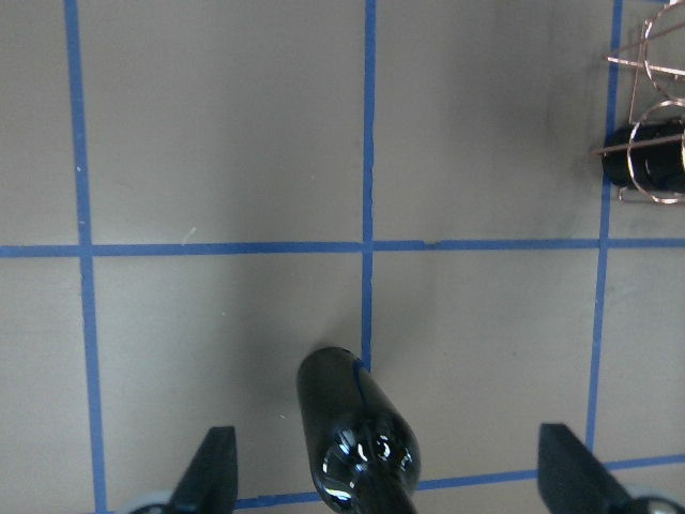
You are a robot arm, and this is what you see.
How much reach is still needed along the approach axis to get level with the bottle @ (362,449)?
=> 12.7 cm
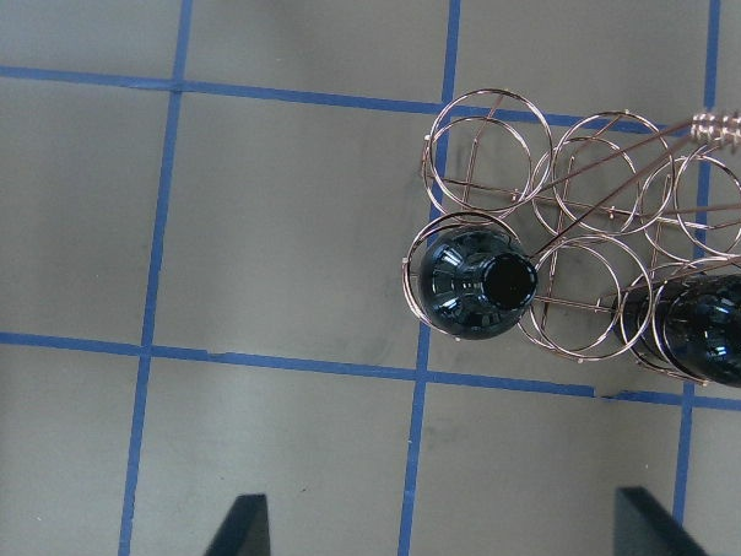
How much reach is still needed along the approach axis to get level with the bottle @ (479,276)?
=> 9.8 cm
